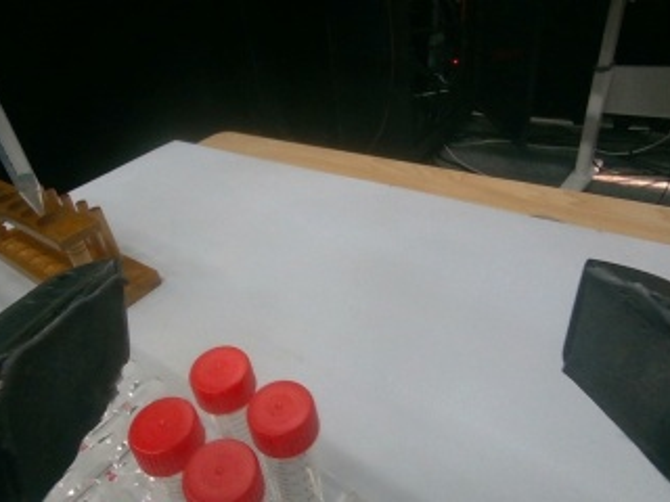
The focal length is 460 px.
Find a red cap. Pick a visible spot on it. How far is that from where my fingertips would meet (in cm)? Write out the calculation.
Where the fingertips would meet: pixel (334, 277), depth: about 11.2 cm
Red cap: pixel (164, 436), depth: about 13.1 cm
Forward = object depth - fingertip depth = 13.1 - 11.2 = 1.9 cm
Right of the fingertips: about -4.8 cm
Down from the fingertips: about 4.7 cm
Total distance = sqrt(forward^2 + right^2 + down^2) = sqrt(1.9^2 + (-4.8)^2 + 4.7^2) = 7.0 cm
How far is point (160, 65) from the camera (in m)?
1.365
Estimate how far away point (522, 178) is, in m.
1.698
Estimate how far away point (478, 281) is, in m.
0.352
